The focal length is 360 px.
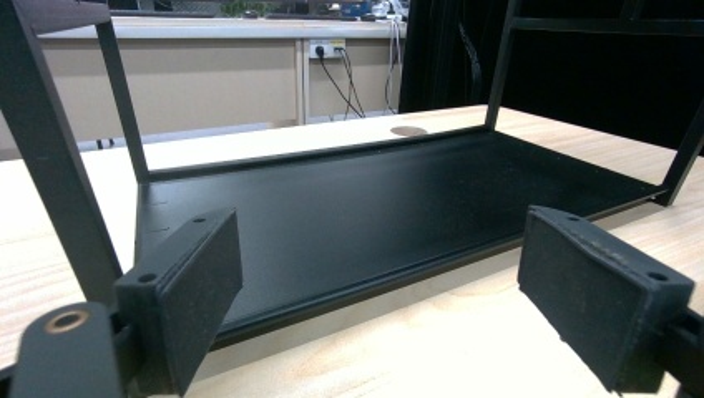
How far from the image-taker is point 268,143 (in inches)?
14.37

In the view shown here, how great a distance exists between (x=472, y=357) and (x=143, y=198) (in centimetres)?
21.9

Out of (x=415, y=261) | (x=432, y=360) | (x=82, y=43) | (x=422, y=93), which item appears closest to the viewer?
(x=432, y=360)

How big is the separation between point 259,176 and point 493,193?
0.566 ft

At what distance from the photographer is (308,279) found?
17.4 centimetres

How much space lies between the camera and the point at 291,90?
4.537 feet

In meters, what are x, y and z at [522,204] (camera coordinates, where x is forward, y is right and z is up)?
(0.249, 0.118, -0.004)

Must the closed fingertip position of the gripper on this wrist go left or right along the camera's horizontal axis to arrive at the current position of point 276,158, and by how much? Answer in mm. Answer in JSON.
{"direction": "left", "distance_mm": 70}

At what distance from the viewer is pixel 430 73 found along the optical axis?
1324mm

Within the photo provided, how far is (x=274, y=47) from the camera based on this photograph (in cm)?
128.2

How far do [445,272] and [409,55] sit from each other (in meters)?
1.266

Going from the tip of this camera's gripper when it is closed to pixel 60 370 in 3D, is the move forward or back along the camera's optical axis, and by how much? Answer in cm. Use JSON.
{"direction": "back", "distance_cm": 6.7}

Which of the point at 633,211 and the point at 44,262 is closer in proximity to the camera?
the point at 44,262

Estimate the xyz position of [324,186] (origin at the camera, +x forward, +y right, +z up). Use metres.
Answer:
(0.261, -0.020, 0.009)

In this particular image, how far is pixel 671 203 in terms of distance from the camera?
27.0cm

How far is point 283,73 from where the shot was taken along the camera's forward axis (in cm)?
133.9

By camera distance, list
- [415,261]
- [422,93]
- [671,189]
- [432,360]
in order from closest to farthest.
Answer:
[432,360], [415,261], [671,189], [422,93]

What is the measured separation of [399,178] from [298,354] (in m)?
0.166

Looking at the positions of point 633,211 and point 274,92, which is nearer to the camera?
point 633,211

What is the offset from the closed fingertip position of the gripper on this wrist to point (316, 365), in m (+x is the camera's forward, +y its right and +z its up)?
(0.023, -0.023, -0.056)

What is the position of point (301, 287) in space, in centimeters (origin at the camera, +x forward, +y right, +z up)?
(16.9, -2.4, -4.1)

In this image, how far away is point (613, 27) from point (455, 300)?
247 mm

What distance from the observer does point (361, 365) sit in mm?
138

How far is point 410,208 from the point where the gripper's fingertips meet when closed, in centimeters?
12.7

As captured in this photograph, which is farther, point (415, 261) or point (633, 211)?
point (633, 211)

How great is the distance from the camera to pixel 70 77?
1.102 metres

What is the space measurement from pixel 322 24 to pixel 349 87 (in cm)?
26.0
